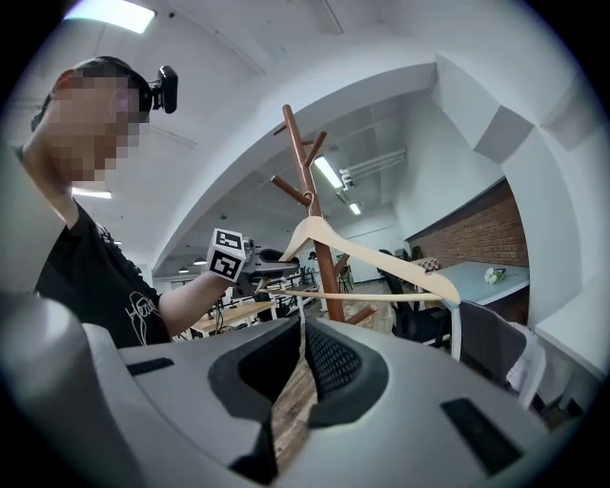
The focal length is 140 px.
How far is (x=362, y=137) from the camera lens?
80.44 inches

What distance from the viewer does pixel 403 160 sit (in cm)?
225.8

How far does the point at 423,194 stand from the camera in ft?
6.673

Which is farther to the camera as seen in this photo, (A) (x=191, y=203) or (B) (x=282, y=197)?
(B) (x=282, y=197)

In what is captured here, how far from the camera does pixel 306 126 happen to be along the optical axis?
0.865 m

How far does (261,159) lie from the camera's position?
1.107m

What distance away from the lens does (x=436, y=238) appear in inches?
87.92

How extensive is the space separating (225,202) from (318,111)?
295.8cm

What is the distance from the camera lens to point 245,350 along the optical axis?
0.062 meters

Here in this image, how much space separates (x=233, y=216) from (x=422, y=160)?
4264 mm

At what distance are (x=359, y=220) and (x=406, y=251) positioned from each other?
208.3 centimetres

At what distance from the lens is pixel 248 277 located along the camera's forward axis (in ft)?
0.946

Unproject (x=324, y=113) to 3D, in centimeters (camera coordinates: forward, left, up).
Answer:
(77.8, -12.9, 89.3)

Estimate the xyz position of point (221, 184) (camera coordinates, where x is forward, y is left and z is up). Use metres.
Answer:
(1.280, 0.852, 0.613)

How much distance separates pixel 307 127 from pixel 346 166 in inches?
88.73

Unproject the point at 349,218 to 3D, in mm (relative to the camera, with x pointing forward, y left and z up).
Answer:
(5363, -1681, 1003)

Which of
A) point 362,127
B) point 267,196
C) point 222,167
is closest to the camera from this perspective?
point 222,167

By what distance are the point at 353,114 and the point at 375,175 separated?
1.982 m

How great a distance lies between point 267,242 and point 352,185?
3.867m

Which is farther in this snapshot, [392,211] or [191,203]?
[392,211]

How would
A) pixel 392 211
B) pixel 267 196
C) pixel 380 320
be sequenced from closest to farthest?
pixel 380 320, pixel 267 196, pixel 392 211

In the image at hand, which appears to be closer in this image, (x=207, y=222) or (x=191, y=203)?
(x=191, y=203)

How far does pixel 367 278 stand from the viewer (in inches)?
205.67
